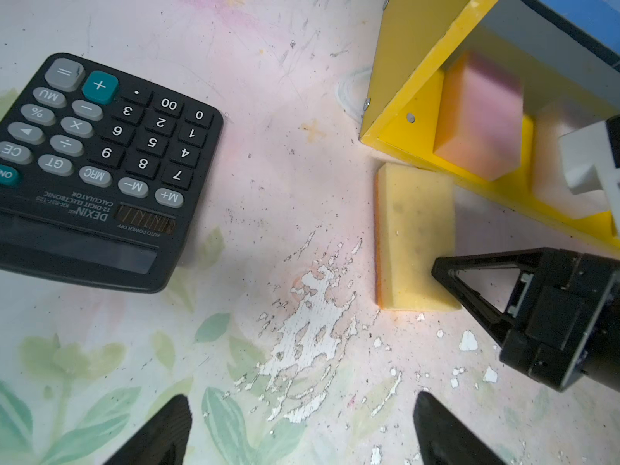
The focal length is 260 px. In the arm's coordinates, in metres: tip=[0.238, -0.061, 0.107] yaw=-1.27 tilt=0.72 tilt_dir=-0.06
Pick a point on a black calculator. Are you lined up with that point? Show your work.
Black calculator: at (78, 161)
Where the gripper would land if it went straight down: (255, 358)
Gap right in the image ≈ -0.114 m
Gap up in the image ≈ 0.117 m
Image right, in the arm's axes = (cos(yaw), sin(yaw)) = (cos(-1.27), sin(-1.27)) = (0.296, -0.955)
Image up, in the arm's axes = (-sin(yaw), cos(yaw)) = (0.955, 0.296)
Move = gap right × image right + gap up × image up = -0.114 × (0.296, -0.955) + 0.117 × (0.955, 0.296) = (0.078, 0.144) m
Target = tip + move = (0.238, -0.061) + (0.078, 0.144) = (0.316, 0.083) m
Length of the move = √(0.078² + 0.144²) = 0.164 m
Lined up (within 0.02 m)? 0.164 ≥ 0.02, so no
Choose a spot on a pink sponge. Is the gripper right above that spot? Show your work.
Pink sponge: at (479, 116)
Where the gripper would land if it went straight down: (255, 358)
Gap right in the image ≈ 0.189 m
Gap up in the image ≈ 0.190 m
Image right, in the arm's axes = (cos(yaw), sin(yaw)) = (cos(-1.27), sin(-1.27)) = (0.296, -0.955)
Image up, in the arm's axes = (-sin(yaw), cos(yaw)) = (0.955, 0.296)
Move = gap right × image right + gap up × image up = 0.189 × (0.296, -0.955) + 0.190 × (0.955, 0.296) = (0.237, -0.124) m
Target = tip + move = (0.238, -0.061) + (0.237, -0.124) = (0.475, -0.185) m
Length of the move = √(0.237² + (-0.124)²) = 0.267 m
Lined up (within 0.02 m)? 0.267 ≥ 0.02, so no
